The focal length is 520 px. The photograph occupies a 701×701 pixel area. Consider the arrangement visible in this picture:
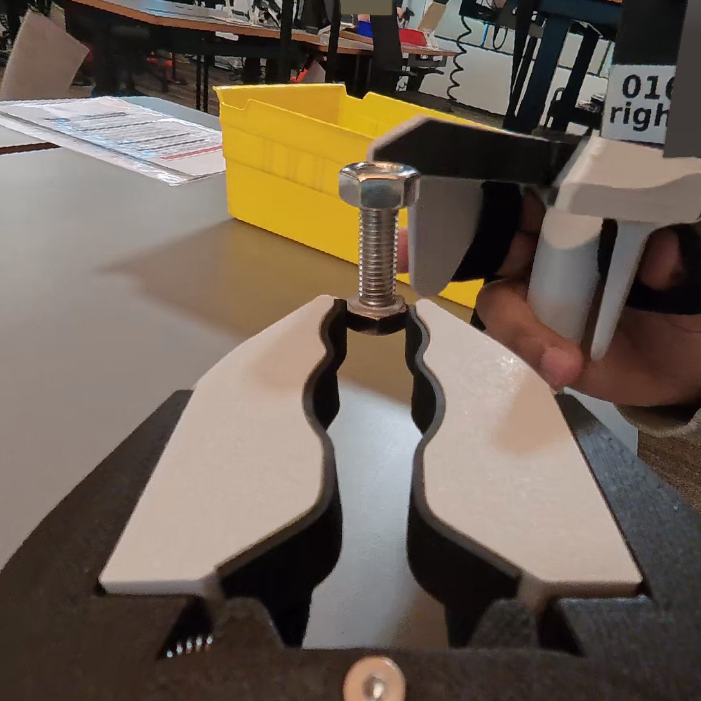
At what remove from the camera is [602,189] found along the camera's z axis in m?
0.11

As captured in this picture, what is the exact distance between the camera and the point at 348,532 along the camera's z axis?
212 mm

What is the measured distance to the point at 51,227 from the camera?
0.40m

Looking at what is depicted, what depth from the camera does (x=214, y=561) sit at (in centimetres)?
6.8

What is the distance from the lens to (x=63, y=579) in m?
0.07

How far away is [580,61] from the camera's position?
7.426ft

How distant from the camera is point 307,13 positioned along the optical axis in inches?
153.65

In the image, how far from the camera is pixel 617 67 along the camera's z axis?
20.5 centimetres

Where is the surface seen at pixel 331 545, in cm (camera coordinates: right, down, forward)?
(-0.2, 2.9, 7.9)

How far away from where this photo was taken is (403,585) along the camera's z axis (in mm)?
195

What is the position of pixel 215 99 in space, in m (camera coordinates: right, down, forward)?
(-1.123, -2.185, 4.514)

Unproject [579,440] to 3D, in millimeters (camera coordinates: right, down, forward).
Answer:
(38, 14, 81)
